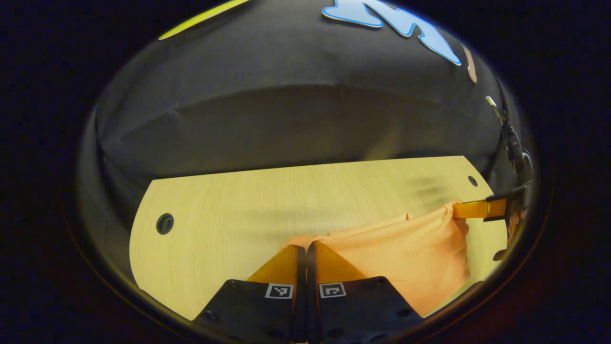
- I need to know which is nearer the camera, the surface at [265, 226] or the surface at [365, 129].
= surface at [265, 226]
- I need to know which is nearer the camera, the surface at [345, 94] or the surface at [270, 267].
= surface at [270, 267]
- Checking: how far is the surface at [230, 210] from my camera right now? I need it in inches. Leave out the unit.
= 10.0
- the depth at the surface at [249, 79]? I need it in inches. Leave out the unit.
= 8.9
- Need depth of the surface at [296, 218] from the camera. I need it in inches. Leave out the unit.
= 9.8
